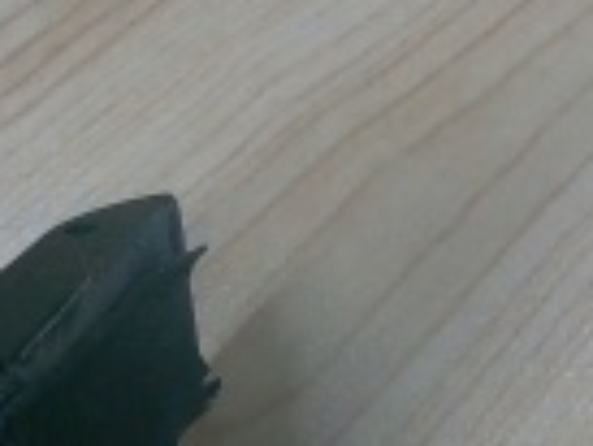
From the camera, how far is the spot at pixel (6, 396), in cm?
7.0cm
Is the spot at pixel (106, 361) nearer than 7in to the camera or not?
yes
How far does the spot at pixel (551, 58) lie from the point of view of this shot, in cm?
12.1cm
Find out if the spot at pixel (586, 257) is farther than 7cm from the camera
yes
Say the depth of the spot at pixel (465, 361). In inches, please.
4.1in
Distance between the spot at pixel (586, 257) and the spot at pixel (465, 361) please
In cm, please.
1.9cm
